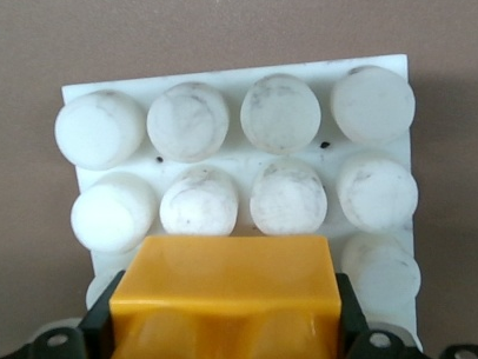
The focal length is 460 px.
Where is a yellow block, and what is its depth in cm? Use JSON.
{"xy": [223, 304], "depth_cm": 11.9}
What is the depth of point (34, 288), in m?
0.194
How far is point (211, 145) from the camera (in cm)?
15.8
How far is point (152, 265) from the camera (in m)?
0.137
